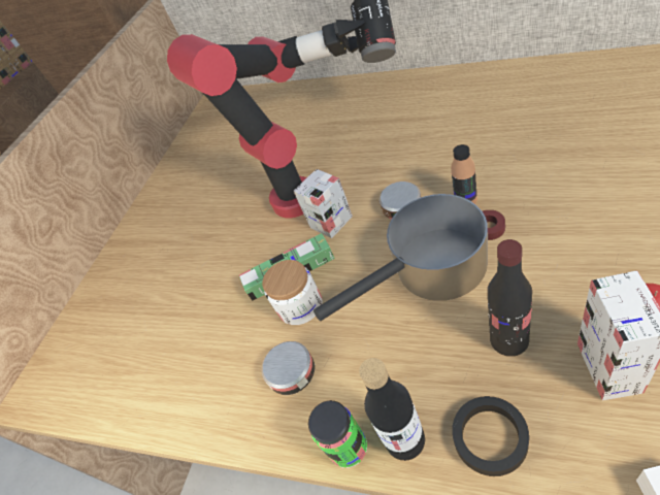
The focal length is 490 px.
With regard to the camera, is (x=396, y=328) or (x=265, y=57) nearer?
(x=396, y=328)

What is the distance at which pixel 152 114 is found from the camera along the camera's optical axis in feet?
4.41

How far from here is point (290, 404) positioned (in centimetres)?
80.1

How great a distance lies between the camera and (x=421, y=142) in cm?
112.6

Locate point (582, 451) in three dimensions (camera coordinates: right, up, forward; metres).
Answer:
(0.337, -0.272, 0.638)

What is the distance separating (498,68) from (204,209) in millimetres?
816

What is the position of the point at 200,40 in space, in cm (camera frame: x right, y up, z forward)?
(-20.8, 33.3, 80.0)

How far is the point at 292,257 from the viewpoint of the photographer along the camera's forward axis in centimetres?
95.6

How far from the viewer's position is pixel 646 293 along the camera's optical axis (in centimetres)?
57.4

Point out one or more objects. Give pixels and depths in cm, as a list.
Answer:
- box (324, 202): 94.9 cm
- jar (337, 433): 63.2 cm

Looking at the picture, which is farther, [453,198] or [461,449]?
[453,198]

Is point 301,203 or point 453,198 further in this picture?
point 301,203

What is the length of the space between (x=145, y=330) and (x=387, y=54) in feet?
2.45

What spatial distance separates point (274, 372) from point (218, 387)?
12.3cm

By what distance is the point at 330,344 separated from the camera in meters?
0.85

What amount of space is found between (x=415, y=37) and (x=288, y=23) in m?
0.34

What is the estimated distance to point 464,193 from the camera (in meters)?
0.93

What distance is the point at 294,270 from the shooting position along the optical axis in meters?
0.86
